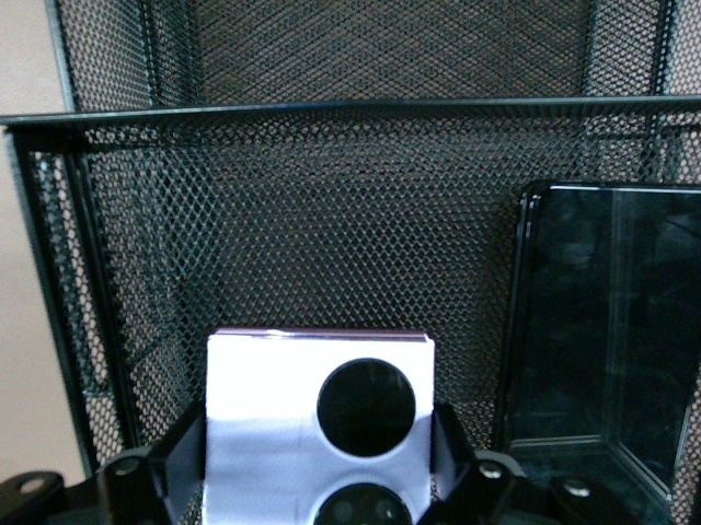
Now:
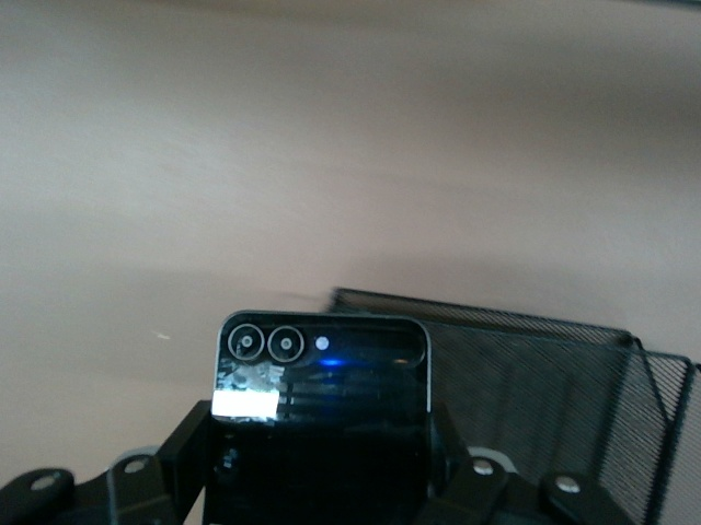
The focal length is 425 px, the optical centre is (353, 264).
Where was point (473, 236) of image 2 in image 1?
out of view
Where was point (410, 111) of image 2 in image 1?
out of view
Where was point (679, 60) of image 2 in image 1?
out of view
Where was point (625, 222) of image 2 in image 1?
out of view
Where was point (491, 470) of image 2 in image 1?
on the gripper
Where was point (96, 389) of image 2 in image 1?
out of view
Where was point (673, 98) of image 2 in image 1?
out of view
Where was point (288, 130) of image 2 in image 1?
out of view
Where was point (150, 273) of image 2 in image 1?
out of view
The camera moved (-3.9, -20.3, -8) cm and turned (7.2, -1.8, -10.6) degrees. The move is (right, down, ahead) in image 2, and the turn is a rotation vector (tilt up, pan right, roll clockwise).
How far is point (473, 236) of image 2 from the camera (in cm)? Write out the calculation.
Match in image 1: out of view, so can't triangulate
Depth ≈ 32.8 cm
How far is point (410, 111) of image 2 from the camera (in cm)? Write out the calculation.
Match in image 1: out of view, so can't triangulate
Depth ≈ 31.8 cm
